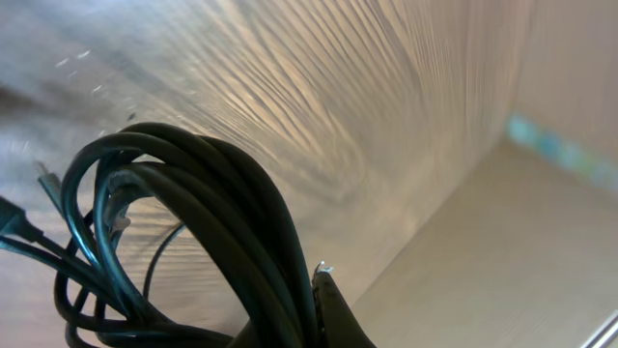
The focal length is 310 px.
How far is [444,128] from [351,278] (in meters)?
0.412

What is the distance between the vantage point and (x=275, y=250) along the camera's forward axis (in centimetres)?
6.9

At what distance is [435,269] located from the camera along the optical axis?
87.7cm

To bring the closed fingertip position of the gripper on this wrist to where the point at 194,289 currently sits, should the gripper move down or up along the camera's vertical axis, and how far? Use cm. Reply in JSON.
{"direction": "down", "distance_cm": 9.8}

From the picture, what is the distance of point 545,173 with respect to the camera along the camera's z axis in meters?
0.840

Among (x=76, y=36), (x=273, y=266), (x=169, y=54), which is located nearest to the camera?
(x=273, y=266)

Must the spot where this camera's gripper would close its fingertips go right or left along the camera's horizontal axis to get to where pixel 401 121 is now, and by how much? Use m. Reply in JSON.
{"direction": "right", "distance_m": 0.130}

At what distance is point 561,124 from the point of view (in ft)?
2.332

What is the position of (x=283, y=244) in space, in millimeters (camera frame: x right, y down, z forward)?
(-6, 15, 70)

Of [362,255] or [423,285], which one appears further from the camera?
[423,285]

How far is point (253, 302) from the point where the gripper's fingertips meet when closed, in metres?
0.039

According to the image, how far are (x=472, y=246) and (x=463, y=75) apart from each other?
55.0 cm

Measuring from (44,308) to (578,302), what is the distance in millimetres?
980

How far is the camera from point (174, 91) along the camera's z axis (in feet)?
0.687

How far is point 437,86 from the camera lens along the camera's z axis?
45.1cm

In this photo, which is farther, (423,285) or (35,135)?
(423,285)

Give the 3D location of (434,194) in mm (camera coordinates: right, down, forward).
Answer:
(311, 50, 786)

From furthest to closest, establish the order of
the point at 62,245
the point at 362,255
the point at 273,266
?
1. the point at 362,255
2. the point at 62,245
3. the point at 273,266

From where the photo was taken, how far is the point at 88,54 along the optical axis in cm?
16.7

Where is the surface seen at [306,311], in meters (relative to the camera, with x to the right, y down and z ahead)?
(-0.001, 0.029, 0.065)

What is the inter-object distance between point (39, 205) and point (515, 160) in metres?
1.018

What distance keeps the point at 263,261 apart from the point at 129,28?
172mm

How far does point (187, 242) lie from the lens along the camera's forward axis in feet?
1.004

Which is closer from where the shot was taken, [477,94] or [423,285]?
[477,94]

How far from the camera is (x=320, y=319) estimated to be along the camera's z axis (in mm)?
65

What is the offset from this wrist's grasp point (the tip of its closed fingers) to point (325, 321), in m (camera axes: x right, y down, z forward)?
(0.004, -0.004, -0.032)

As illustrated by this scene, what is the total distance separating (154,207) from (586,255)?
94.4cm
